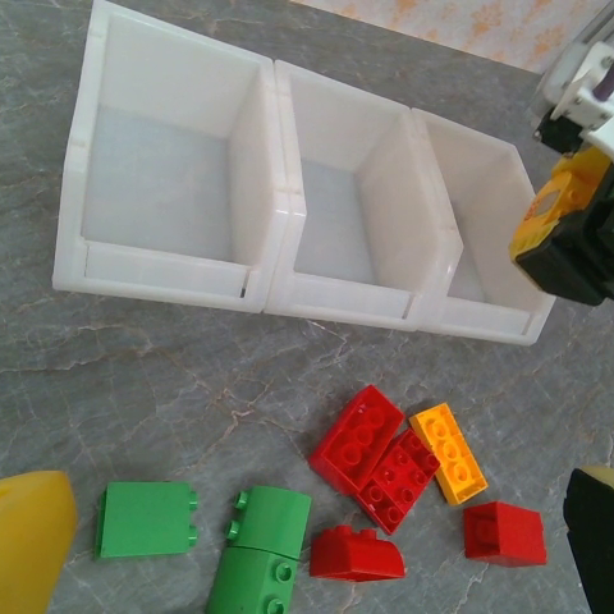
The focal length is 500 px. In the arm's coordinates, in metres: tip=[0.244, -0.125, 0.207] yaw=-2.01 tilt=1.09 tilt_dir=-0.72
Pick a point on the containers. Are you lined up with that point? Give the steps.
Containers: at (276, 192)
Where the gripper would land if lowered straight down: (130, 575)
Gap right in the image ≈ 0.034 m
Gap up in the image ≈ 0.197 m
Image right, in the arm's axes = (cos(yaw), sin(yaw)) = (cos(-2.01), sin(-2.01)) = (-0.425, -0.905)
Image up, in the arm's axes = (-sin(yaw), cos(yaw)) = (0.905, -0.425)
Move = gap right × image right + gap up × image up = 0.034 × (-0.425, -0.905) + 0.197 × (0.905, -0.425) = (0.164, -0.114) m
Target = tip + move = (0.244, -0.125) + (0.164, -0.114) = (0.408, -0.239) m
Length of the move = √(0.164² + (-0.114)²) = 0.200 m
Lined up (within 0.02 m)? 0.200 ≥ 0.02, so no
